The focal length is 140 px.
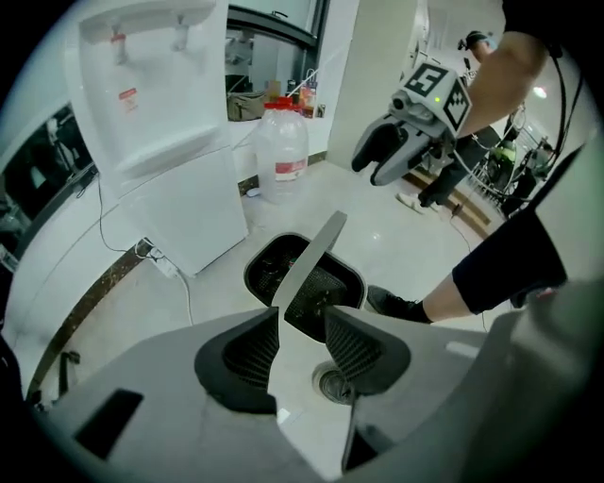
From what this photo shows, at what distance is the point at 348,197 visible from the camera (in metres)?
0.917

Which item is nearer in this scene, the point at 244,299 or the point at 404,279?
the point at 244,299

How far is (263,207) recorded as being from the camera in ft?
2.526

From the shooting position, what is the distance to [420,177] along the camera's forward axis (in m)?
1.280

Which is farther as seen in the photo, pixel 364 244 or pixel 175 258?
pixel 364 244

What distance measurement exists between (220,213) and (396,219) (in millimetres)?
988

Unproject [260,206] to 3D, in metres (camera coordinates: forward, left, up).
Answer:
(0.773, 0.230, 0.185)

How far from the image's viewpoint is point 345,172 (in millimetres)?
1176

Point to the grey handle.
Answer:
(316, 250)

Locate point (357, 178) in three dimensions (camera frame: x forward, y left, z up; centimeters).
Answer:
(112.6, -47.7, 51.8)

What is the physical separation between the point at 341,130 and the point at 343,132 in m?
0.023

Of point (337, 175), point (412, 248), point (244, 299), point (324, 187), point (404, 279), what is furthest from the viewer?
point (337, 175)

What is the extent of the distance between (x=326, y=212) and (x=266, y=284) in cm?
55.9

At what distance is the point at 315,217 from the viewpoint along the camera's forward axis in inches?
29.93

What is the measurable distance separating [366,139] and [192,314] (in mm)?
687

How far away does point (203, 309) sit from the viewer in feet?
1.358

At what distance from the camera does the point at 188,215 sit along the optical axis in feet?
1.077

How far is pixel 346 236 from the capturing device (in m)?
0.699
